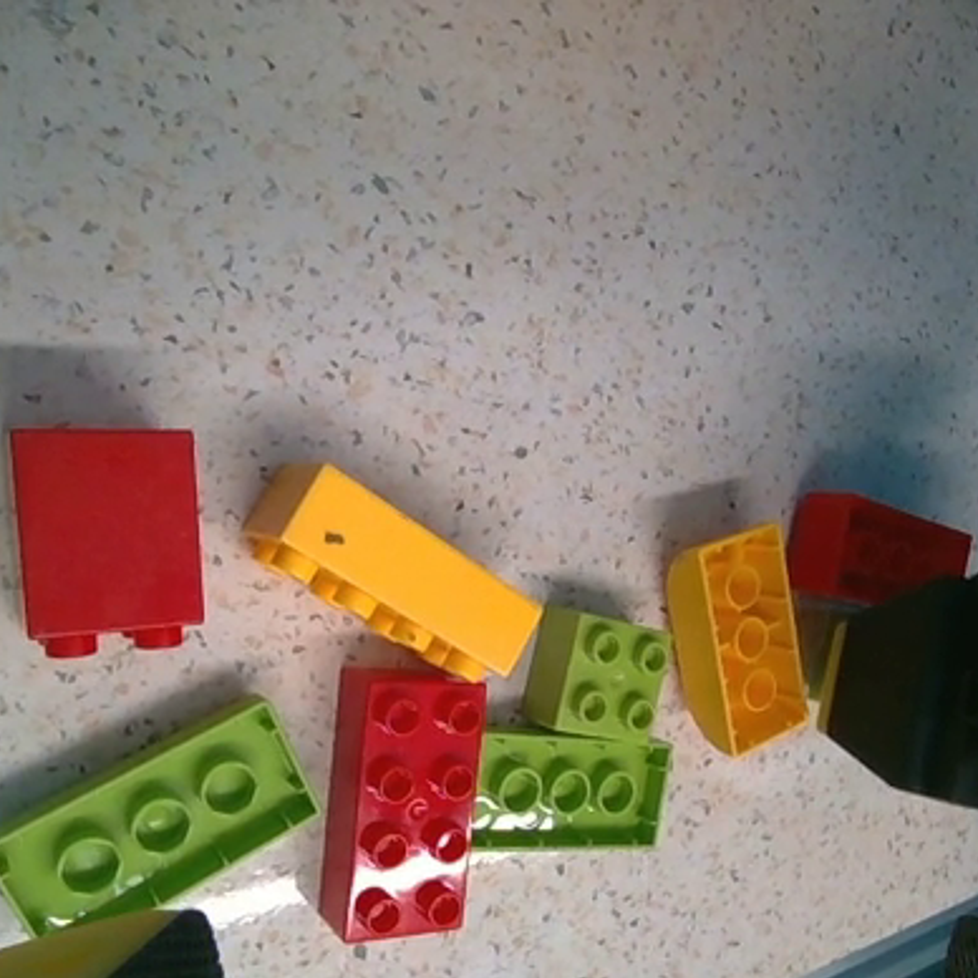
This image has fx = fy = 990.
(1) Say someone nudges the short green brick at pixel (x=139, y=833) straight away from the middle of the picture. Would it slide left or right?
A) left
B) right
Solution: A
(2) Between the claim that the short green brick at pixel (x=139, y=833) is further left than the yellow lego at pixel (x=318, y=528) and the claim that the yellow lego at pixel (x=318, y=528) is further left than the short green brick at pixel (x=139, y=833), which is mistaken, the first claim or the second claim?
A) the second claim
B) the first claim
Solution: A
